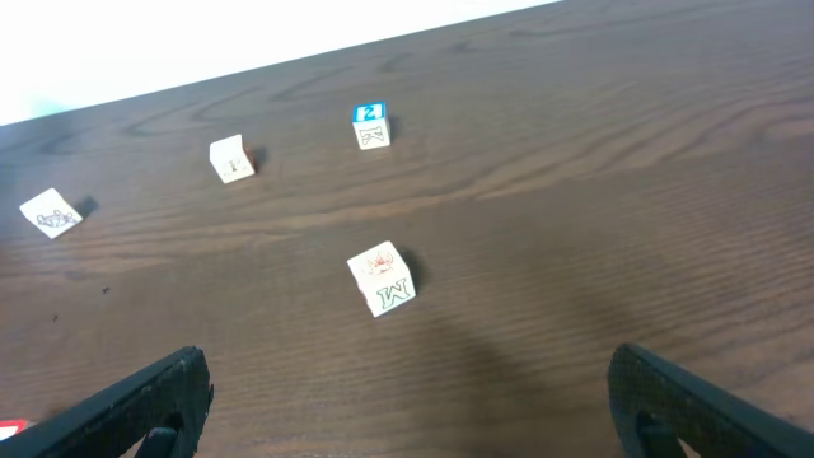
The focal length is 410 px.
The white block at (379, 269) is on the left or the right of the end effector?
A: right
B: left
B
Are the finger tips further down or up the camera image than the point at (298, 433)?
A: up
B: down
A
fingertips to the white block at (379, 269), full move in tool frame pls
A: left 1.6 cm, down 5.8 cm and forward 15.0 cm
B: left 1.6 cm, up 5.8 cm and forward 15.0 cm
A
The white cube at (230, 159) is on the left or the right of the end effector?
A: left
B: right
A
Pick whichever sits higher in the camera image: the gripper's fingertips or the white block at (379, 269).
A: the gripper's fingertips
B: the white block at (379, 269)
B
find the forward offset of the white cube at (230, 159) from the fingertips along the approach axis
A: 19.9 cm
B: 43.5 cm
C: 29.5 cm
C
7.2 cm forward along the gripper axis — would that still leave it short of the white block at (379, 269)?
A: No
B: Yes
B
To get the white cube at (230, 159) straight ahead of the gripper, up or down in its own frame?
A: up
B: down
B
